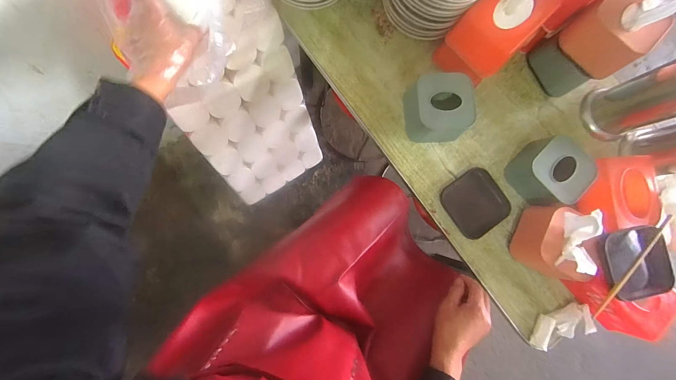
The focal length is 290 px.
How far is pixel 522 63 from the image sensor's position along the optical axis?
611 mm

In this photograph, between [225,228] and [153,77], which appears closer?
[153,77]

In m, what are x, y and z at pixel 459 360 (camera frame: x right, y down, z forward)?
(0.199, 0.278, 0.466)

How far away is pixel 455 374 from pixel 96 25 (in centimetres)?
85.3

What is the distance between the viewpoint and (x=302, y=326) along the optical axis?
1.503 ft

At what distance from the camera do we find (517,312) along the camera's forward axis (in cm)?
56.8

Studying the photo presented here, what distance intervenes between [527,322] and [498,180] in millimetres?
285

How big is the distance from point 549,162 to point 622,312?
0.289m

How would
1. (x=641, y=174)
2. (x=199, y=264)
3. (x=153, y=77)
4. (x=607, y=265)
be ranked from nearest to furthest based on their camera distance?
1. (x=153, y=77)
2. (x=607, y=265)
3. (x=641, y=174)
4. (x=199, y=264)

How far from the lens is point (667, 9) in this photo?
0.424 meters

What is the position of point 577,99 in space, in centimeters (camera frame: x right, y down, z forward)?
(52.1, -19.7, 62.1)

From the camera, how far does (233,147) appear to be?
746 mm

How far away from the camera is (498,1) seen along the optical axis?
0.473 meters

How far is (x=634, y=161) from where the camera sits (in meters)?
0.533

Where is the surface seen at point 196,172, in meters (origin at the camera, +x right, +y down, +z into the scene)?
(-0.486, -0.061, 0.980)

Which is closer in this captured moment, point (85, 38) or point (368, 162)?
point (85, 38)

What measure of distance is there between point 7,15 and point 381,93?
0.610 m

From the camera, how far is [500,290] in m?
0.566

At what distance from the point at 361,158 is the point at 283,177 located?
29.0 centimetres

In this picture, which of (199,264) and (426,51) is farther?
(199,264)

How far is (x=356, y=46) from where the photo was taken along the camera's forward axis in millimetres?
591

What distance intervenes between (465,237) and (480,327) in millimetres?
166

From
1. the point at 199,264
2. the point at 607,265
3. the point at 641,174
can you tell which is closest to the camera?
the point at 607,265
